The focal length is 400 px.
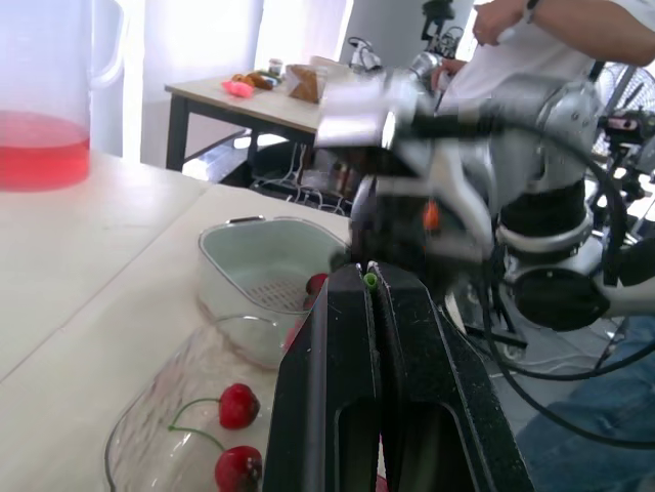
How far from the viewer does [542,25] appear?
84.5 centimetres

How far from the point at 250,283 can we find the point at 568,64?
900 millimetres

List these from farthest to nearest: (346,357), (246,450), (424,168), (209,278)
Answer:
1. (209,278)
2. (246,450)
3. (424,168)
4. (346,357)

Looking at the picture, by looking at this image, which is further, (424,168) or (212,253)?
(212,253)

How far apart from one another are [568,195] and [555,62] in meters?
0.80

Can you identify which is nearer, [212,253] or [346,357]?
[346,357]

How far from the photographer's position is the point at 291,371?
6.3cm

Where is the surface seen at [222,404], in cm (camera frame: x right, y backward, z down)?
(-7.6, -28.4, 11.0)

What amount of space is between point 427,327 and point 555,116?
0.22 m

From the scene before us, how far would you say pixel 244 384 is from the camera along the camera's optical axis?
0.977 ft

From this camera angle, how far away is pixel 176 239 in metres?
0.52

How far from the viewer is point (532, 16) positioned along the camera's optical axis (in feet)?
2.77

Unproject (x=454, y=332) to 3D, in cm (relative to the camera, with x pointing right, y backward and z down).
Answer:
(2.1, -6.7, 1.4)

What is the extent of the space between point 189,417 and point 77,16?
0.53m

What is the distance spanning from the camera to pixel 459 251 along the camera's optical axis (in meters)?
0.19

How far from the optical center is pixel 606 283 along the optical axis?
316 mm

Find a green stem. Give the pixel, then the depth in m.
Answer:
[368,280], 0.083 m

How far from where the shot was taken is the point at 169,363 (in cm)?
31.6
